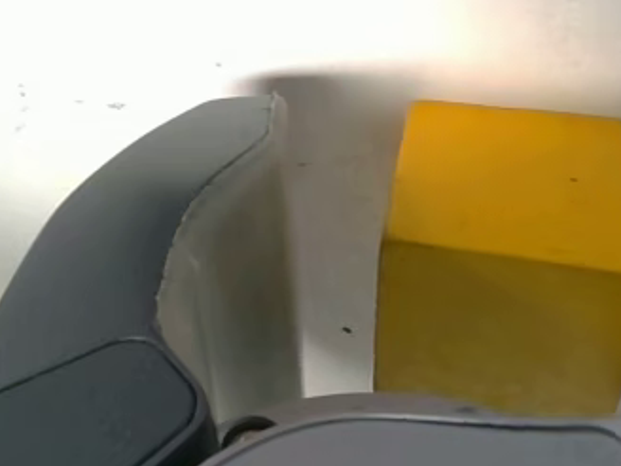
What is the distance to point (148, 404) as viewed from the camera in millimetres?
70

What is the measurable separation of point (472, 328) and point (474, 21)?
0.05 metres

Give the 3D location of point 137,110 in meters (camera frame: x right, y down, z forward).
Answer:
(-0.037, -0.026, 0.157)

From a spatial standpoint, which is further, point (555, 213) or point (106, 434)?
point (555, 213)

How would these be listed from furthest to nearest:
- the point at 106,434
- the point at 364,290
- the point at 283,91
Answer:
the point at 364,290
the point at 283,91
the point at 106,434

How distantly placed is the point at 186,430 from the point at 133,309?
0.02 metres

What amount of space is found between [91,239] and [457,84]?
77mm

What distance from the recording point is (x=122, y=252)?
0.09 m

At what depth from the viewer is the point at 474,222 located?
114 mm

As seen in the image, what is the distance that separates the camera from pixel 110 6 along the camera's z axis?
0.14 m

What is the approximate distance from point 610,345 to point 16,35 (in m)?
0.13

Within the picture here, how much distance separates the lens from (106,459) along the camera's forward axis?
66 millimetres

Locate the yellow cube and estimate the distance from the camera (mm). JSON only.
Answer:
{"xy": [517, 247], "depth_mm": 110}

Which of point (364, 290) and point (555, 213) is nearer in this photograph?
point (555, 213)

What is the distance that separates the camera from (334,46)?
5.37 inches

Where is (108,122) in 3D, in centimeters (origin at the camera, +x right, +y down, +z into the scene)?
(-4.5, -2.5, 16.1)

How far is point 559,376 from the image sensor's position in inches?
4.71

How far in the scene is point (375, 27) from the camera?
0.433 ft
